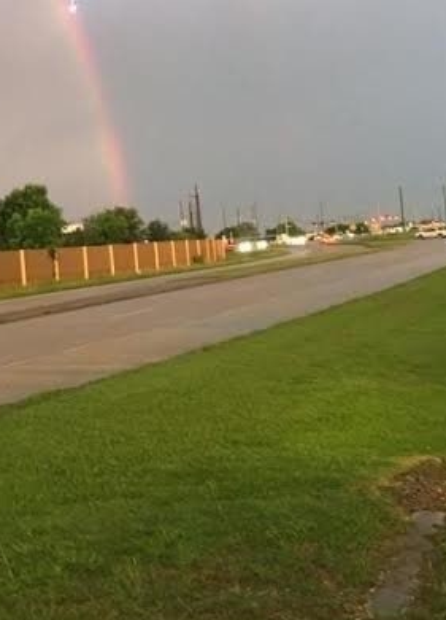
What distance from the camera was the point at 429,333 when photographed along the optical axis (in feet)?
62.8

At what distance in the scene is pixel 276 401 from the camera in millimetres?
11579

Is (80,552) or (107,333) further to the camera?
(107,333)

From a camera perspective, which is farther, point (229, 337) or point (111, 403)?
point (229, 337)

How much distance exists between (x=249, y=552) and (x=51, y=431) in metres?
4.41

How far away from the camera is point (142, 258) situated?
247ft

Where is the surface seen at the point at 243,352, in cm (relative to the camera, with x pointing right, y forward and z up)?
(29, 1690, -60)

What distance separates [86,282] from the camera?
55.9 meters

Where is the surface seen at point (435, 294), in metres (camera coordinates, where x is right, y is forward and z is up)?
(5.26, 29.26, 0.39)

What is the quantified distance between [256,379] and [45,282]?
4446 centimetres

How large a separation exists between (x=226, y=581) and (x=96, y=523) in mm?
1270

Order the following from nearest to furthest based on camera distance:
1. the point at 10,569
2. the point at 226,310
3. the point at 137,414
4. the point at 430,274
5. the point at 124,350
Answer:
1. the point at 10,569
2. the point at 137,414
3. the point at 124,350
4. the point at 226,310
5. the point at 430,274

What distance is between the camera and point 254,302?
102 feet

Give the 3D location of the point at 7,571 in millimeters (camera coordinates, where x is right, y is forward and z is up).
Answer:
(-1059, 5748, -1276)

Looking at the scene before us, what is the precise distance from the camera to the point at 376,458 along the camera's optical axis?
28.8ft

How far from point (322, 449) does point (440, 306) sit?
1679 centimetres

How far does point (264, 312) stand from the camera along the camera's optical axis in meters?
27.3

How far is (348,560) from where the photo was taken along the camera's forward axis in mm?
6078

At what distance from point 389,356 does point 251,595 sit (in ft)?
34.2

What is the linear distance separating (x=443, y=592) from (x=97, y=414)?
6010 mm

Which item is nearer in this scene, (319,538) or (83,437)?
(319,538)

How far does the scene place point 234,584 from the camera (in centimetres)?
559

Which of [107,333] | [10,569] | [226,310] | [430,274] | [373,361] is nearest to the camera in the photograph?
[10,569]
